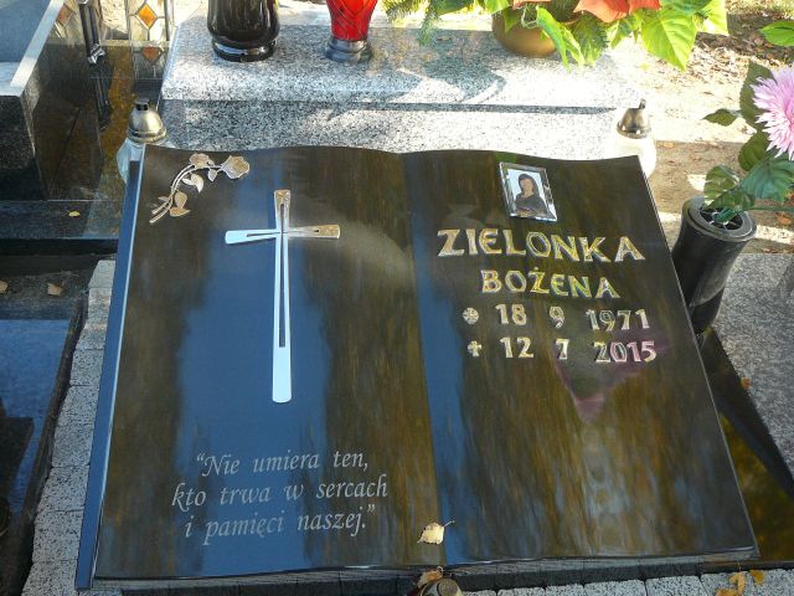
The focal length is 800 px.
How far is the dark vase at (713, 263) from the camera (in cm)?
160.9
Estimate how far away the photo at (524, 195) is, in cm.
152.8
